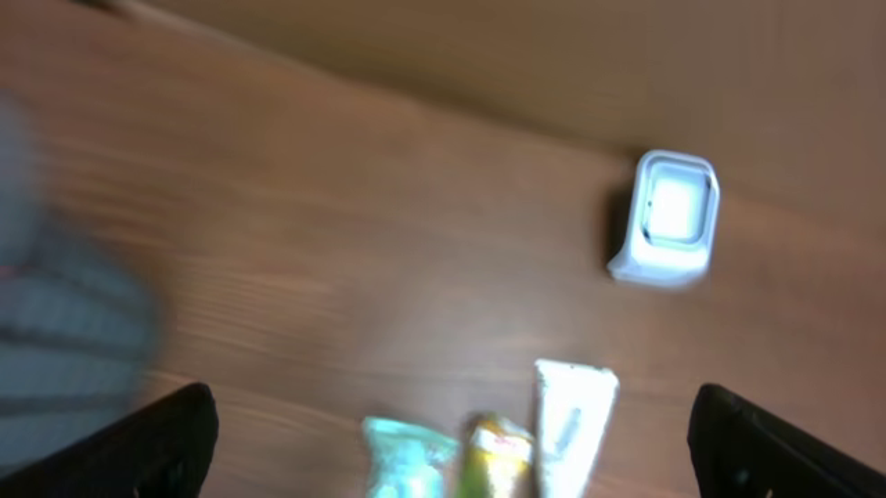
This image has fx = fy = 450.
Up-down offset from the TCP line to the teal packet @ x=413, y=450, per the wrist camera? Report lengths in inches. Answer in a sentence.
Answer: I'd say 11.0 inches down.
Is the white tube @ x=576, y=386 less than 20 inches from where the fingers end?
Answer: Yes.
gripper to the teal packet @ x=413, y=450: go left or go right? Tell me briefly.
Answer: From what I can see, left.
